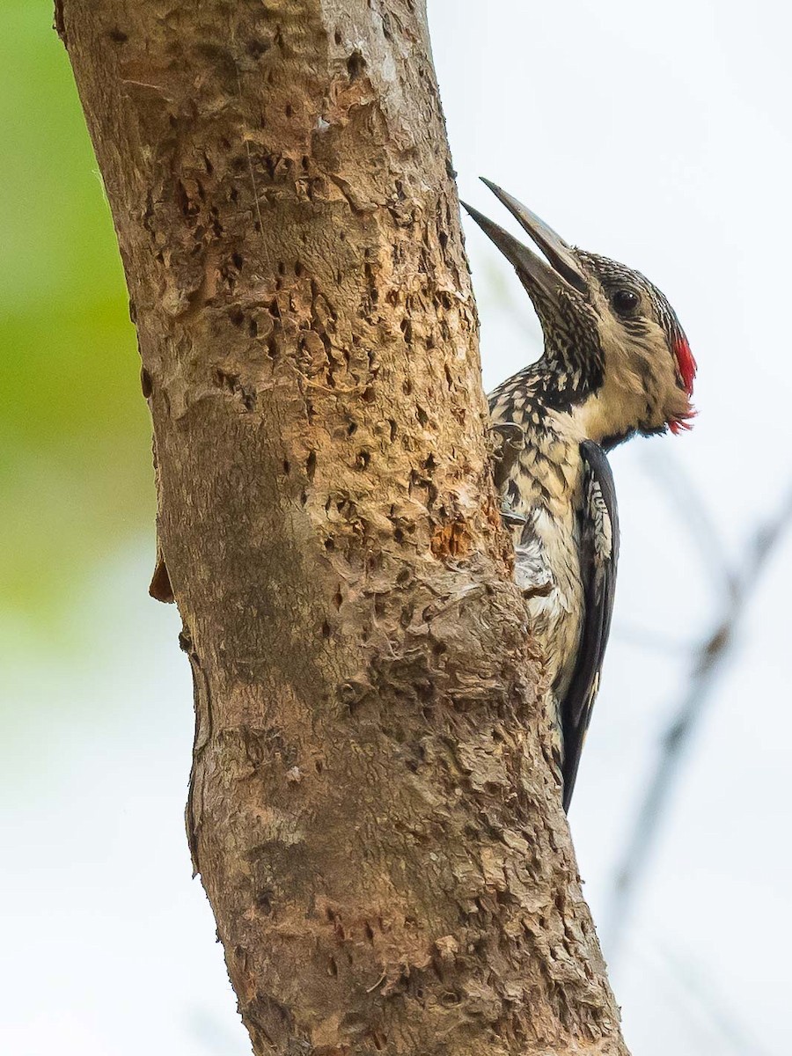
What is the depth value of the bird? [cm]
48.7 cm

